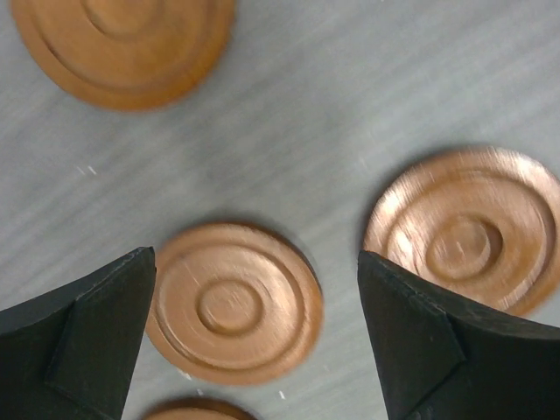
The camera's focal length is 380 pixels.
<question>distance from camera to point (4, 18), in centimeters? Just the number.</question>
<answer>18</answer>
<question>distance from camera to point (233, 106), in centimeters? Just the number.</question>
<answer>20</answer>
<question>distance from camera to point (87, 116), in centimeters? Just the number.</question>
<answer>20</answer>
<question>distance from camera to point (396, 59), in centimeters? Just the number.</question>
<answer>19</answer>
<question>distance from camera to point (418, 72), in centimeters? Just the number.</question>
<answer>19</answer>
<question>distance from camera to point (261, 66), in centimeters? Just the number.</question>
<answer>19</answer>
